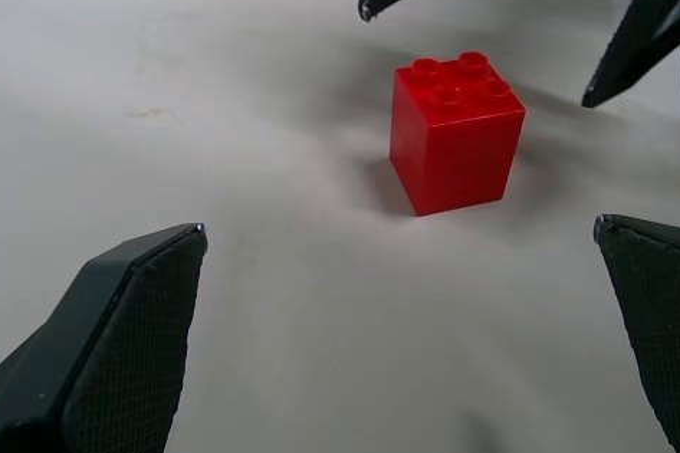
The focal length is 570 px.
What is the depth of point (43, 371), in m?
0.060
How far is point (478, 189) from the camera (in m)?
0.185
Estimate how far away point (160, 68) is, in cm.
24.8
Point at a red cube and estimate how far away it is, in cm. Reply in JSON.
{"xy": [456, 115], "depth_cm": 16.5}
